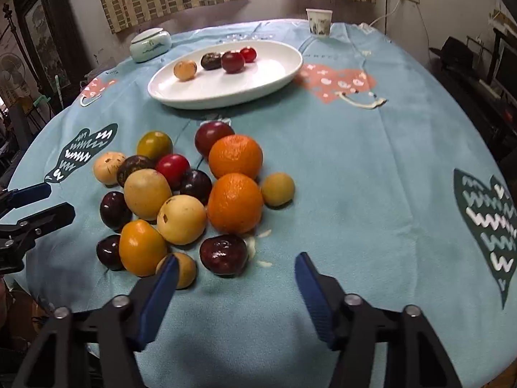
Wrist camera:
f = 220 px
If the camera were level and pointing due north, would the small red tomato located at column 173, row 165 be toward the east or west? West
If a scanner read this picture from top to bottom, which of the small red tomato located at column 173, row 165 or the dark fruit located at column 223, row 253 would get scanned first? The small red tomato
